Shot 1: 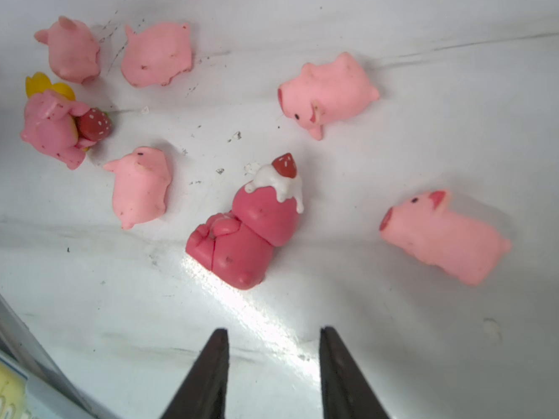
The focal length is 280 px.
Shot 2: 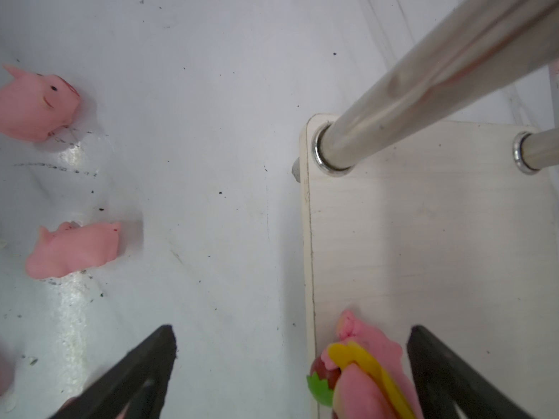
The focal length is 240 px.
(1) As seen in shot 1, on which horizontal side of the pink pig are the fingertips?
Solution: Left
